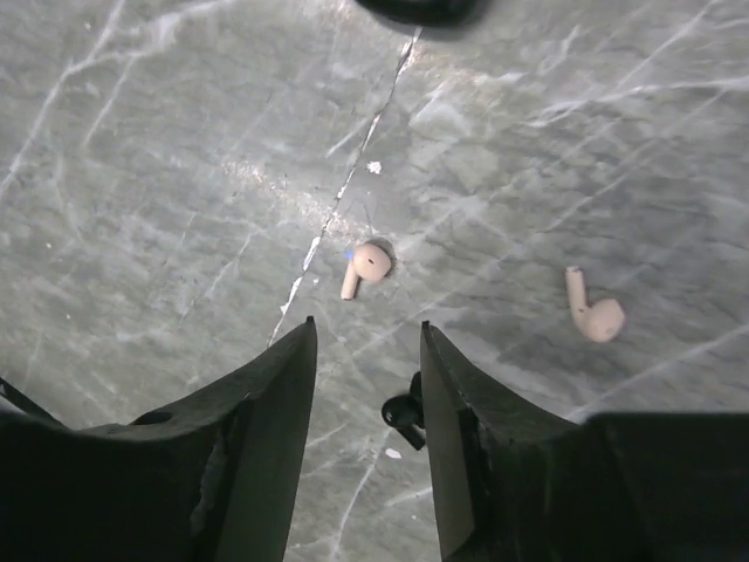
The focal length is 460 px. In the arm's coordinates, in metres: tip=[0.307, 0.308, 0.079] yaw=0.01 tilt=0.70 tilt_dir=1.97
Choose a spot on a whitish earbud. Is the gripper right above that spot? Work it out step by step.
Whitish earbud: at (599, 321)
Where the gripper would land: (417, 287)
Offset right in the picture ≈ 0.076 m
Offset up in the picture ≈ -0.006 m
Picture right, in the arm's axes = (cos(yaw), sin(yaw)) = (cos(0.01), sin(0.01)) = (1.000, 0.010)
Picture up, in the arm's axes = (-sin(yaw), cos(yaw)) = (-0.010, 1.000)
Move = offset right × picture right + offset up × picture up = 0.076 × (1.000, 0.010) + (-0.006) × (-0.010, 1.000) = (0.076, -0.005) m
Target = tip + move = (0.307, 0.308) + (0.076, -0.005) = (0.383, 0.303) m
Distance to move = √(0.076² + (-0.005)²) = 0.076 m
Lined up (within 0.02 m)? 0.076 ≥ 0.02, so no
